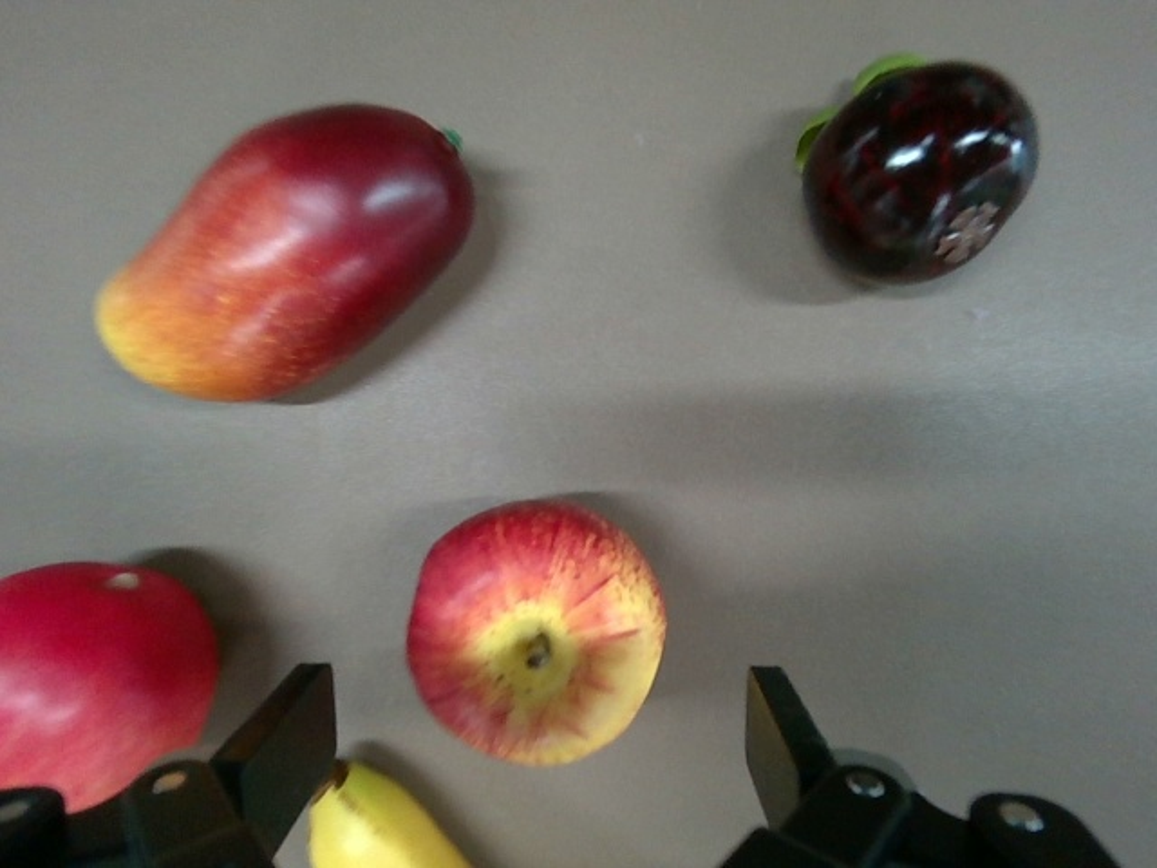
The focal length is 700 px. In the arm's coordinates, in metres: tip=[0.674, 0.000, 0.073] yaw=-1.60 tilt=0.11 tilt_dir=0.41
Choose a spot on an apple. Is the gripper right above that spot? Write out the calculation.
Apple: pixel (537, 628)
Spot straight below the gripper: (548, 681)
Gap right in the picture ≈ -0.002 m
Gap up in the picture ≈ 0.014 m
Picture right, in the arm's axes = (cos(yaw), sin(yaw)) = (cos(-1.60), sin(-1.60)) = (-0.029, -1.000)
Picture up, in the arm's axes = (-sin(yaw), cos(yaw)) = (1.000, -0.029)
Move = gap right × picture right + gap up × picture up = -0.002 × (-0.029, -1.000) + 0.014 × (1.000, -0.029) = (0.014, 0.002) m
Goal = tip + move = (0.674, 0.000) + (0.014, 0.002) = (0.688, 0.002) m
Length of the move = √(0.014² + 0.002²) = 0.014 m
Lined up (within 0.02 m)? 0.014 < 0.02, so yes
